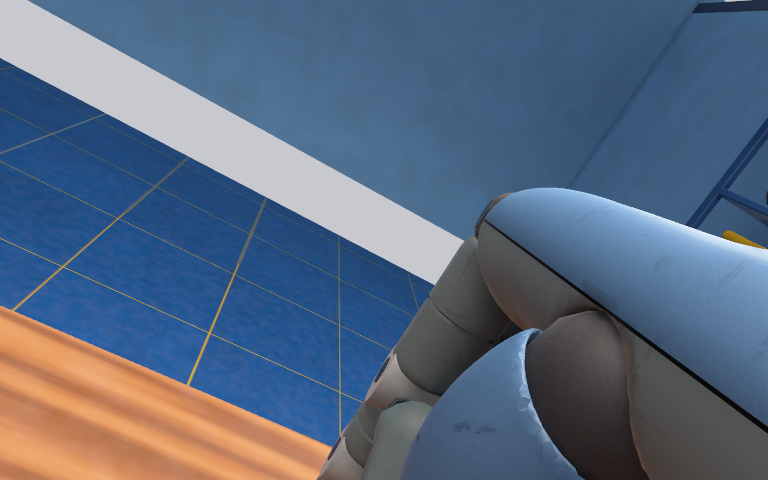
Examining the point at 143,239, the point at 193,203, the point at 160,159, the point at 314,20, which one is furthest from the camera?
the point at 314,20

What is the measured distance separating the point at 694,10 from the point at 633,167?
1.70 metres

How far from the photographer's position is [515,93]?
567.4 cm

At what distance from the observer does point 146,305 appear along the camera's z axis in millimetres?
2119

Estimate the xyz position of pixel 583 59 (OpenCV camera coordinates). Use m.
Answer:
(1.894, -1.713, 5.612)

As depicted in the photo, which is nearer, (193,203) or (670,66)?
(193,203)

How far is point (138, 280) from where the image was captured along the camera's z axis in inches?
87.89

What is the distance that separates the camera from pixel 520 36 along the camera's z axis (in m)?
5.50

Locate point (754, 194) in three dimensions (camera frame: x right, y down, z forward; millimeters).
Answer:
(2379, -292, 3796)

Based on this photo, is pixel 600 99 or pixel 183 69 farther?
pixel 600 99

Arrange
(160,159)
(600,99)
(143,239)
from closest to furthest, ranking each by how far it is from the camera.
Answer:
(143,239) → (160,159) → (600,99)

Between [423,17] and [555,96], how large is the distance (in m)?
1.48

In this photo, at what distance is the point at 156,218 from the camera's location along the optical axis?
2.77m

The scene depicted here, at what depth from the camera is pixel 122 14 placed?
204.36 inches

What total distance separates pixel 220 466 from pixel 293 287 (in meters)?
2.39

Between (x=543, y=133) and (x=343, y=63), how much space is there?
2.06m

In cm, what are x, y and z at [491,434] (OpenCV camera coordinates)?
(2.1, 3.7, 11.3)

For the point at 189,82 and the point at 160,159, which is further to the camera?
the point at 189,82

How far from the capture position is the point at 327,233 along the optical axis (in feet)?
12.93

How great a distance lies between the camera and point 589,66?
5.64 metres

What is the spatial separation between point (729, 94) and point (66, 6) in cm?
550.0

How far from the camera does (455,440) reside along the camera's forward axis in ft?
0.39

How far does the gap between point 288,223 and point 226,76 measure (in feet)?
7.82
